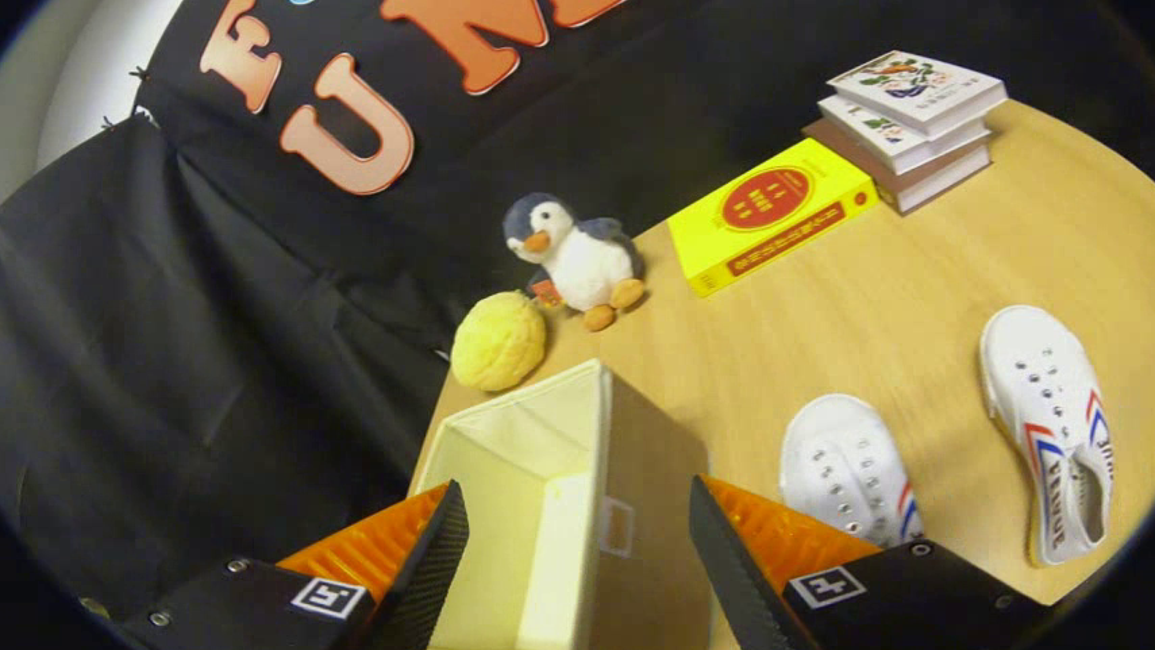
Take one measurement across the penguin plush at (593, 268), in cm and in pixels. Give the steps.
Physical span ≈ 21.7 cm
Endpoints: (508, 213), (640, 299)
Span in the image = √((640 − 508)² + (299 − 213)²) = 158 px
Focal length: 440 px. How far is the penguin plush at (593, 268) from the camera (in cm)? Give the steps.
Distance from the camera = focal length × physical span ÷ span in the image = 440 × 21.7 ÷ 158 = 60.4 cm
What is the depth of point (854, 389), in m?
0.303
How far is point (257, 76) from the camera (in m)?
0.656
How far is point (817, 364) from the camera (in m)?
0.347
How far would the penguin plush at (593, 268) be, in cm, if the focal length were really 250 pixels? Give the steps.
Distance from the camera = focal length × physical span ÷ span in the image = 250 × 21.7 ÷ 158 = 34.3 cm
